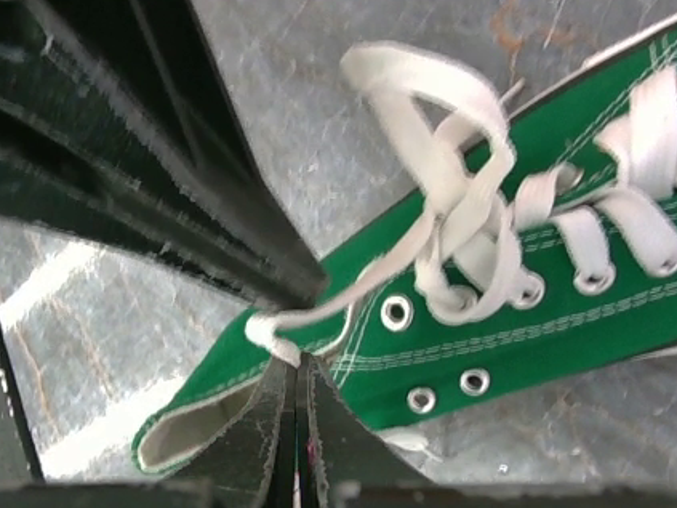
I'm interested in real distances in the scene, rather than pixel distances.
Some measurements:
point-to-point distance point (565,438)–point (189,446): 0.124 metres
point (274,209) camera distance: 0.139 metres
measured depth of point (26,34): 0.088 metres
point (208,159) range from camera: 0.125 metres
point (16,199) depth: 0.104 metres
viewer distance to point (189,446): 0.193 metres
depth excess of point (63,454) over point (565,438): 0.101 metres
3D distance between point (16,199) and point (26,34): 0.029 metres
